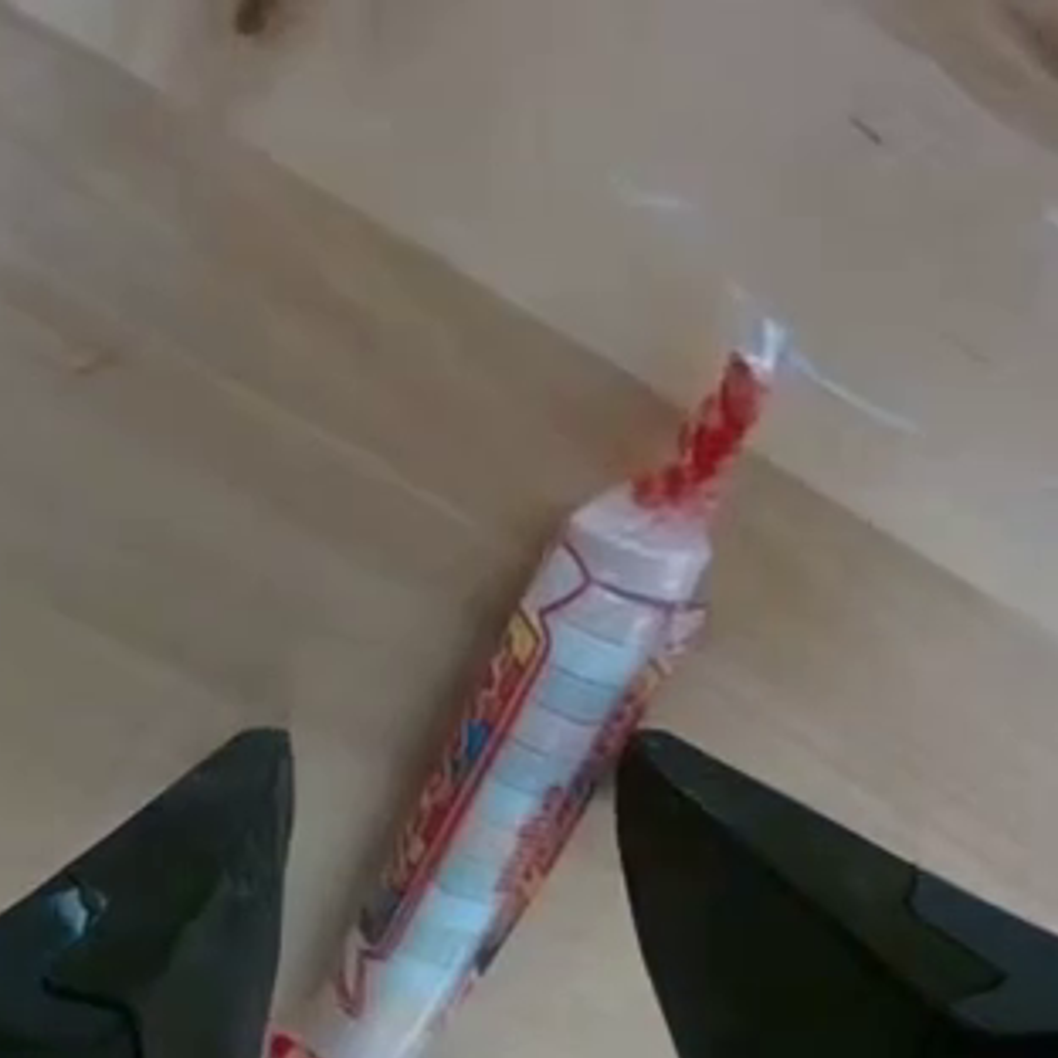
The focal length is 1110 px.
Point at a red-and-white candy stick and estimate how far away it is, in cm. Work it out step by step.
Position in the image: (520, 798)
Opposite edges: (468, 694), (601, 776)
Size in the image = sqrt((601 - 468)^2 + (776 - 694)^2) = 156 px
Real size: about 1.5 cm
Distance from the camera = focal length * real size / size in the image = 1110 * 1.5 / 156 = 10.7 cm
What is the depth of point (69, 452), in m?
0.095
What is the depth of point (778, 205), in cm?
9.1
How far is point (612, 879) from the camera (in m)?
0.117
